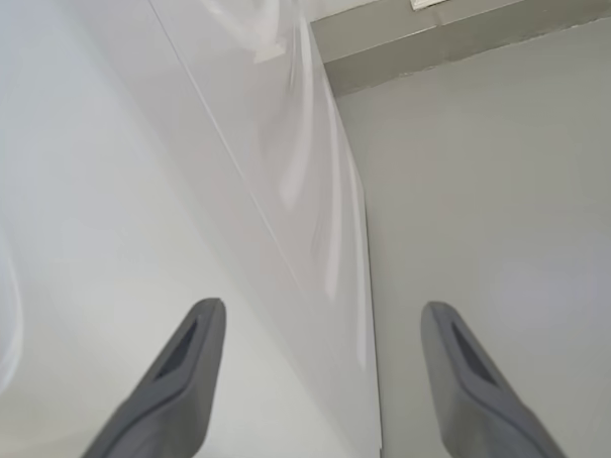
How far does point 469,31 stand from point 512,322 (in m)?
0.552

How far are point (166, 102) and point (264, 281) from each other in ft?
0.309

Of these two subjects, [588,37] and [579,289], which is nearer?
[579,289]

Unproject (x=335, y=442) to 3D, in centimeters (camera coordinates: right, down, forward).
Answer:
(1.9, 13.3, 30.3)

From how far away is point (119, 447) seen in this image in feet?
0.220

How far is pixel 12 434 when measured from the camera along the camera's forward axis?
0.313 metres

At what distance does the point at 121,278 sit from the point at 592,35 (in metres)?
0.848

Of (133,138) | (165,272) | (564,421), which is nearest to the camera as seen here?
(133,138)

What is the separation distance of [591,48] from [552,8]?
0.099 meters

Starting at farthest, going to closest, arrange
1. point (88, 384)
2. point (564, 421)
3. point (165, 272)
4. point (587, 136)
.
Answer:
point (587, 136)
point (564, 421)
point (88, 384)
point (165, 272)

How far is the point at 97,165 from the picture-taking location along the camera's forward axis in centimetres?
17.1

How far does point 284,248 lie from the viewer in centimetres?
27.4

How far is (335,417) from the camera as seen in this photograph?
29.5 cm

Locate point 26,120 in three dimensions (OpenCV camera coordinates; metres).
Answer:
(-0.092, -0.036, 0.161)

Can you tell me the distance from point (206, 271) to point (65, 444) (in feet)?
0.671

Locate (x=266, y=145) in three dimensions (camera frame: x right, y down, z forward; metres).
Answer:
(-0.023, -0.048, 0.284)

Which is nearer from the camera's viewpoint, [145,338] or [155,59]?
[155,59]

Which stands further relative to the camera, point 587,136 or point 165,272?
point 587,136

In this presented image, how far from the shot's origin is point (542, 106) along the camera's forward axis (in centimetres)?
68.8

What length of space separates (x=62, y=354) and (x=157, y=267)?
0.299ft

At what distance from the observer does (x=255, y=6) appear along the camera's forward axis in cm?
32.8

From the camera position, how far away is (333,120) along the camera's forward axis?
0.544m

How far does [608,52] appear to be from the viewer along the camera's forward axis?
2.378 ft
